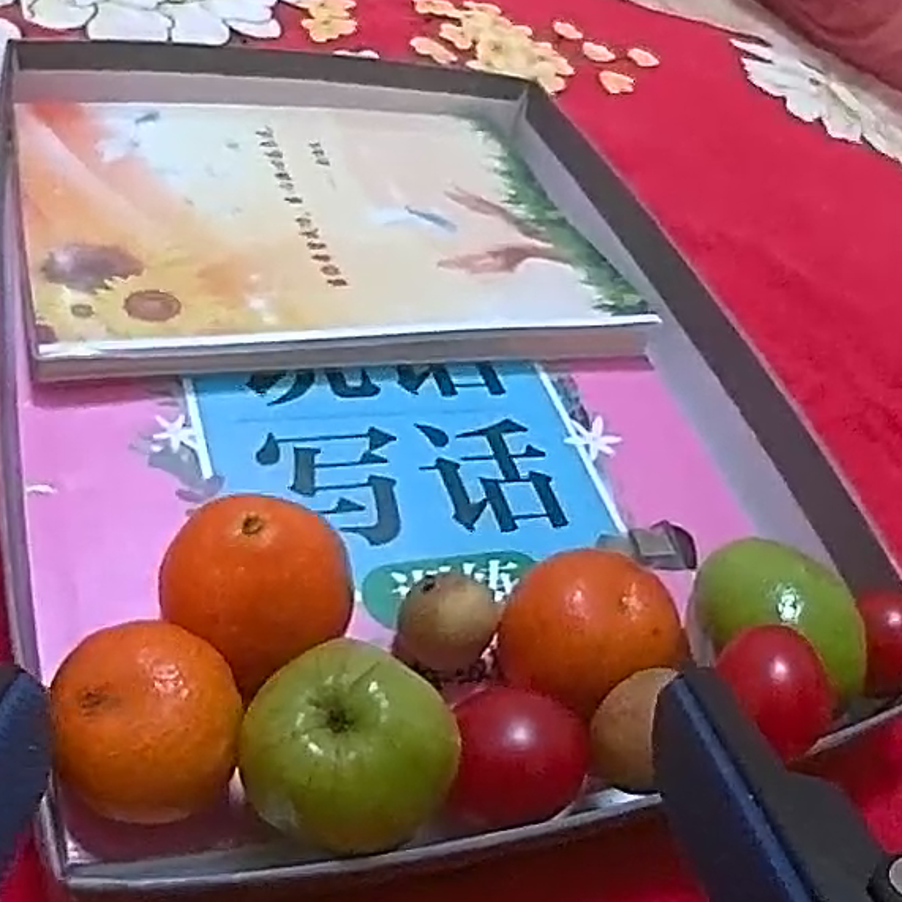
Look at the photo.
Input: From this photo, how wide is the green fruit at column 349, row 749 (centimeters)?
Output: approximately 3.7 cm
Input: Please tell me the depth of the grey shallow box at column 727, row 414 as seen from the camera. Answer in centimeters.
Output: approximately 30.4 cm
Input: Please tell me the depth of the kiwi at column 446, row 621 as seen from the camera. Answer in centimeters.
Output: approximately 20.9 cm
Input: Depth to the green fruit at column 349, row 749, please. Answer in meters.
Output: approximately 0.154 m
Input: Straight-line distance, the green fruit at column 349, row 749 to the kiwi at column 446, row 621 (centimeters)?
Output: approximately 6.0 cm
